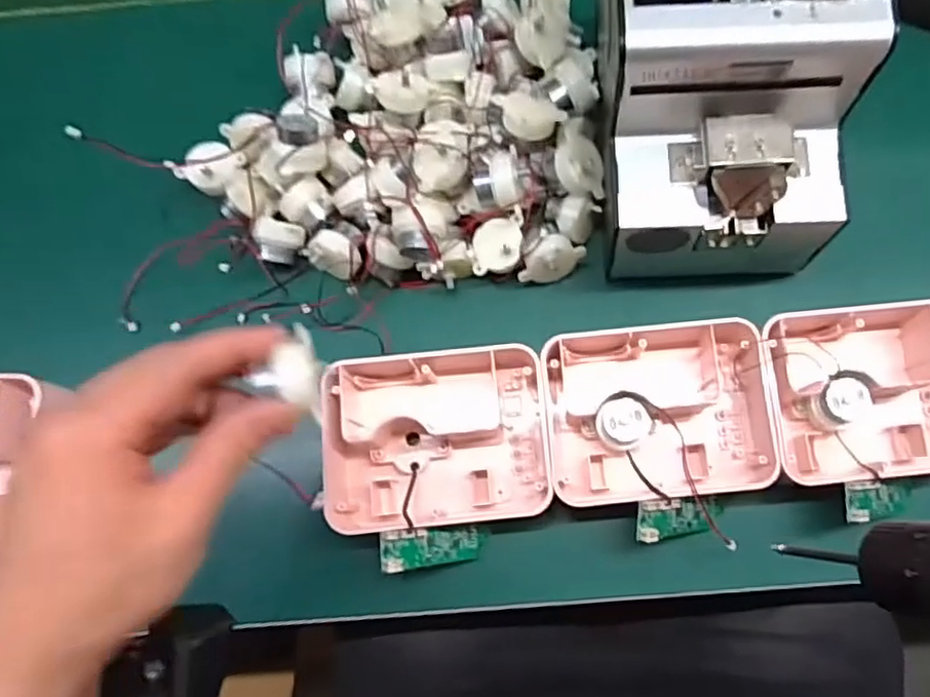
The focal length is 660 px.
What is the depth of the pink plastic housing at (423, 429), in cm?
38.7
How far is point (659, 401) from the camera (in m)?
0.369
